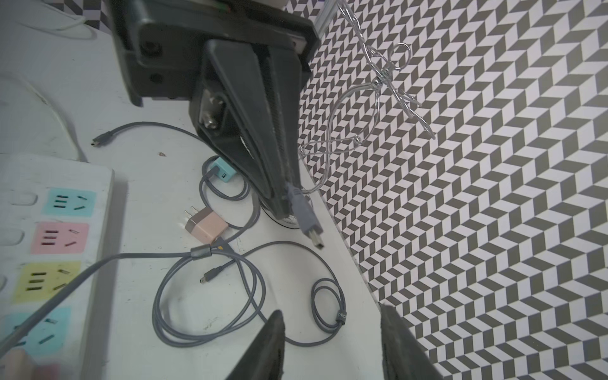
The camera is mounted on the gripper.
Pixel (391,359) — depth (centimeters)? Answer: 6.4 cm
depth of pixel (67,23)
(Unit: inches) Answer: 17.0 in
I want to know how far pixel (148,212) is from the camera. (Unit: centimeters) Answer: 32.4 cm
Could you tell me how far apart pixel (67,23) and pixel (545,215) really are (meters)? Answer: 0.935 m
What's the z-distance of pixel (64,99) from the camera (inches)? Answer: 13.6 in
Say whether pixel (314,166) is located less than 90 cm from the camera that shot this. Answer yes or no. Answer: yes
